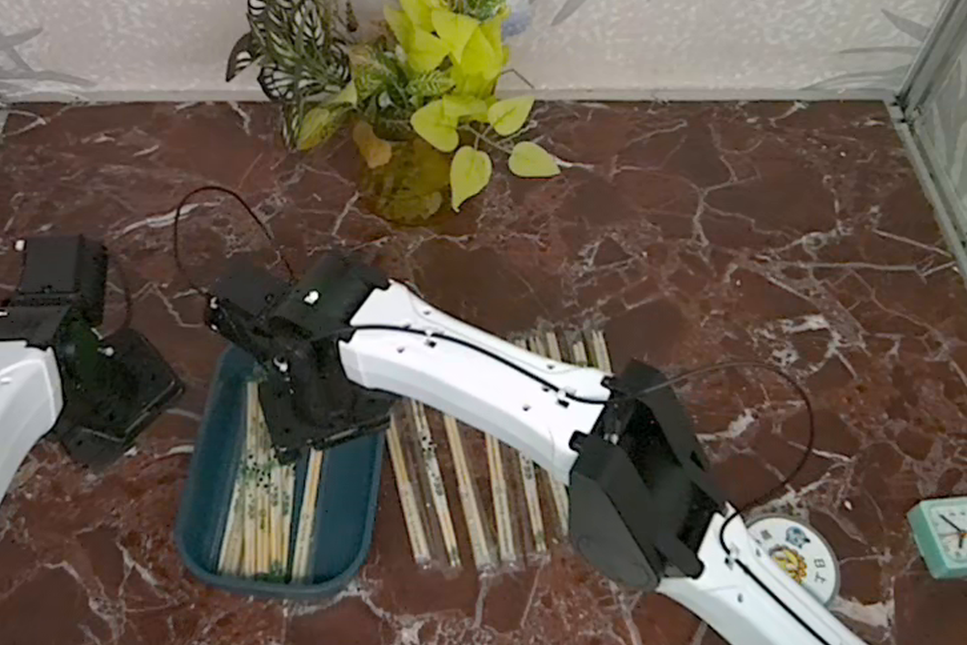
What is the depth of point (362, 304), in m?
0.679
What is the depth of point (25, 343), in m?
0.609
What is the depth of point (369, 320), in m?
0.669
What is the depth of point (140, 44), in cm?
121.1
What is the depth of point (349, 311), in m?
0.678
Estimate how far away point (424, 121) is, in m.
0.898
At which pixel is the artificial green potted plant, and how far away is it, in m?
(417, 93), 0.929 m
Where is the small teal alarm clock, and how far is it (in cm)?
(958, 536), 86.2 cm
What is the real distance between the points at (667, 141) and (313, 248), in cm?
45.2
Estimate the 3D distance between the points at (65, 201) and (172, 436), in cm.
33.6
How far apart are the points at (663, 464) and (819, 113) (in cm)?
73.4
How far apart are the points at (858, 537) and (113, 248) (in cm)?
80.2
